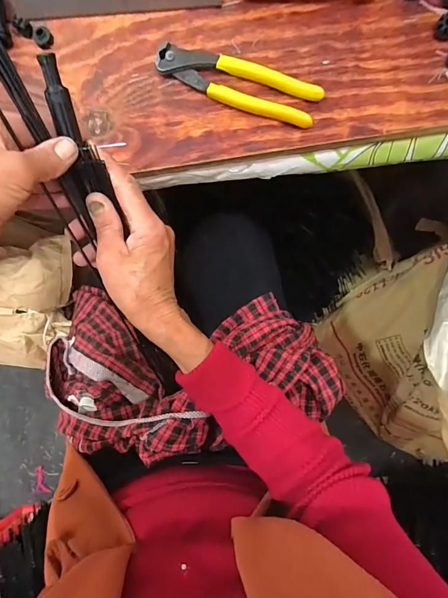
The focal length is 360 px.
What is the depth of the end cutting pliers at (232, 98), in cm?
35.0
